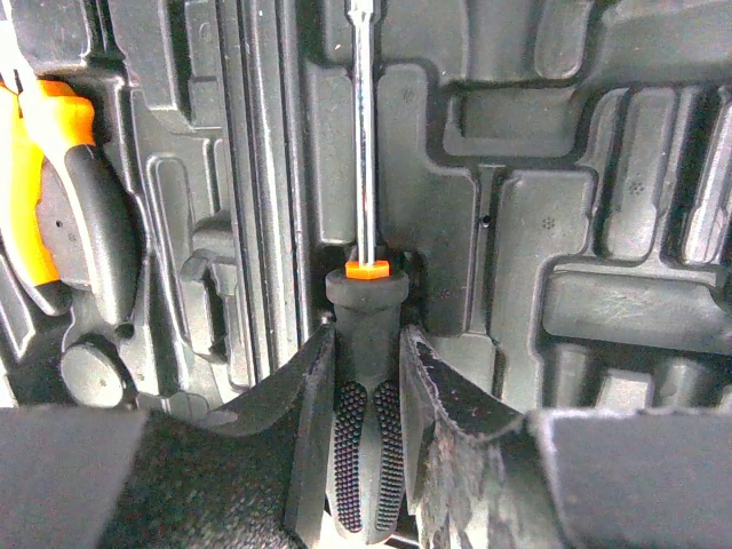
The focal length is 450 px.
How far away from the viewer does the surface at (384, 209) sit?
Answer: 13.4 cm
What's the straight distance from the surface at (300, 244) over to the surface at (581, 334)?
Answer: 8.8 cm
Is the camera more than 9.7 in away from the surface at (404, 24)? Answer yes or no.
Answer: No
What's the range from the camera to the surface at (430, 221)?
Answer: 13.2 cm
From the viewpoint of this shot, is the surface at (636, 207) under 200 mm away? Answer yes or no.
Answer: Yes
